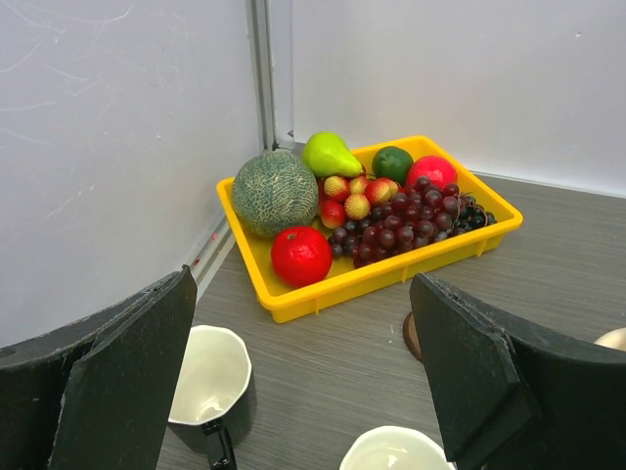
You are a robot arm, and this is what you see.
If you push the pale blue mug at [396, 452] sideways from its right side, as seen from the camera, does it move toward the gripper or away from the gripper? toward the gripper
If the wrist rolled 180 degrees so the camera is upside down, would the pale blue mug at [396, 452] show up to the left or right of the dark mug at [210, 382]? left
If the dark mug at [210, 382] slid a bit rightward in the camera's view, would the room between it and the gripper become smaller or larger? smaller
